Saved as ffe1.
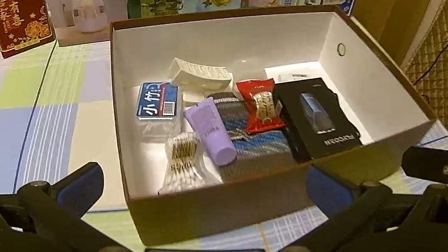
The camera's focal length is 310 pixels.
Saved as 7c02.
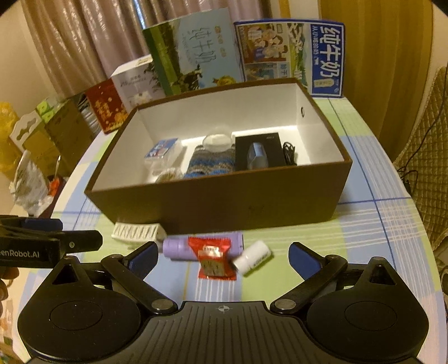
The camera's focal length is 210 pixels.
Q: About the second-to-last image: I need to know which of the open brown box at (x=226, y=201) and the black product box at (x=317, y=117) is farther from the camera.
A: The black product box
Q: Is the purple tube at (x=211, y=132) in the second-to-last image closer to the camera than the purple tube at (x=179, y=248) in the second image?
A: Nope
